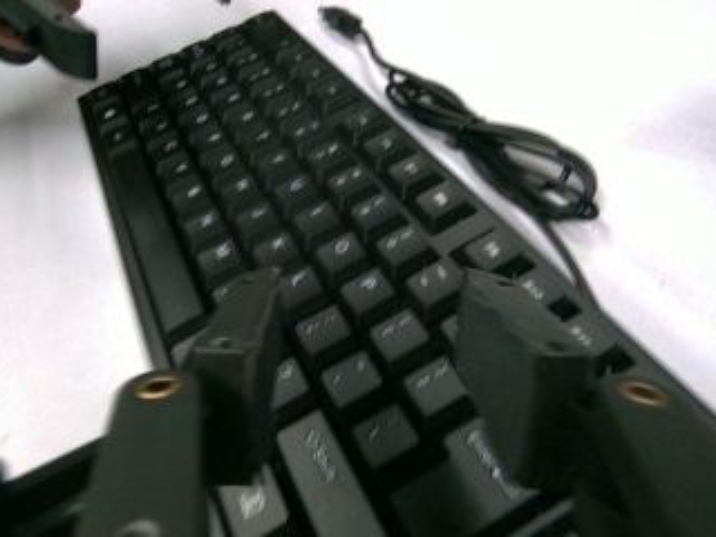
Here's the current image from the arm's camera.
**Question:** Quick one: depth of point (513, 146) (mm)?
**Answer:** About 208 mm

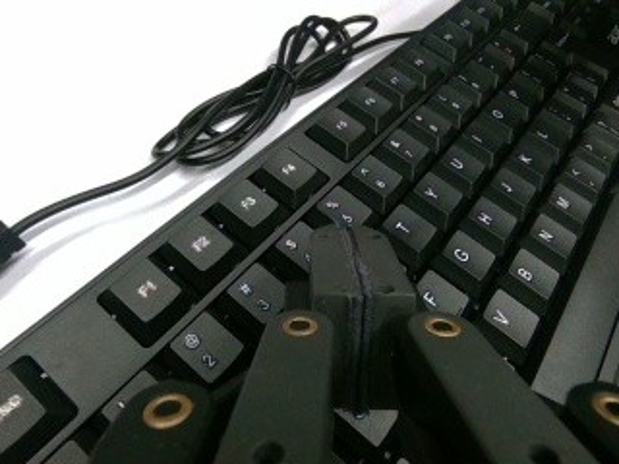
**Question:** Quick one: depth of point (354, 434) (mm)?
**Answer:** About 85 mm

